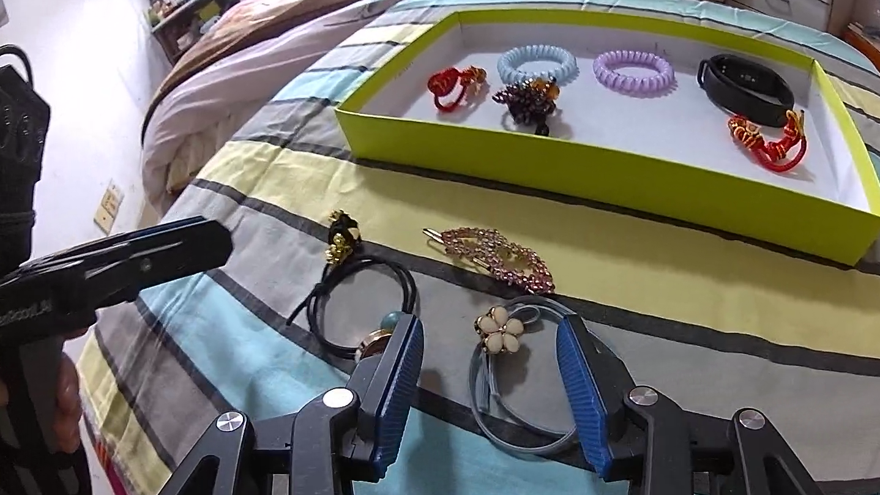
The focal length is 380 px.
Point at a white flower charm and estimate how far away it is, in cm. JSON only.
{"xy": [497, 329], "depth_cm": 12.1}
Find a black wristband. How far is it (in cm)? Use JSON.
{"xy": [746, 81], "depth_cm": 18.9}
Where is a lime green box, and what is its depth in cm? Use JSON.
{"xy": [715, 197], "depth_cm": 12.5}
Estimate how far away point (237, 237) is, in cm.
19.1
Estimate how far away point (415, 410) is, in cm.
11.8
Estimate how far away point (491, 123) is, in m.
0.20
